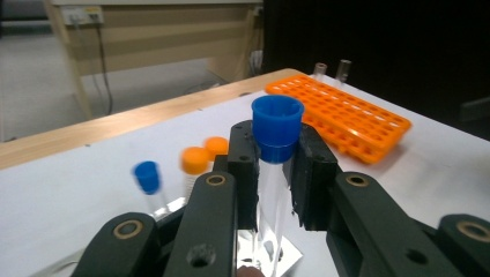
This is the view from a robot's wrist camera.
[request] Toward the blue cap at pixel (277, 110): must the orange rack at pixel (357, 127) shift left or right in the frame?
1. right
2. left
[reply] 2.
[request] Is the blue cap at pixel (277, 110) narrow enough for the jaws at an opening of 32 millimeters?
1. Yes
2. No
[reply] 1.
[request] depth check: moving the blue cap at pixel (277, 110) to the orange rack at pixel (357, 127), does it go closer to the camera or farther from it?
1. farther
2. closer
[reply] 1.
